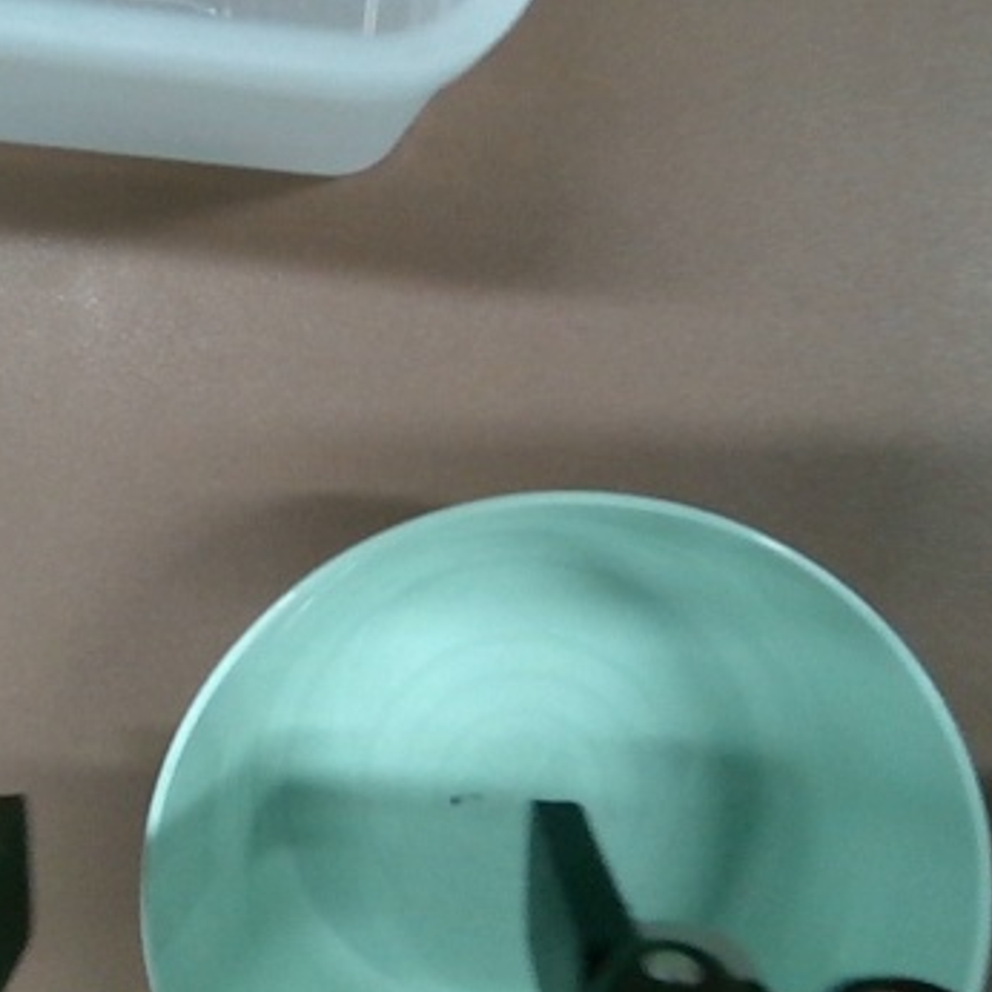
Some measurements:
How far ahead of the fingertips is the bowl at 408,873, measured along the gripper's pointing direction? Tell me briefly.
Answer:
The bowl at 408,873 is 3.6 cm ahead.
Horizontal alignment with the bowl at 408,873 requires moving which way, left or right? Tell me briefly.
Answer:
It's right for the bowl at 408,873.
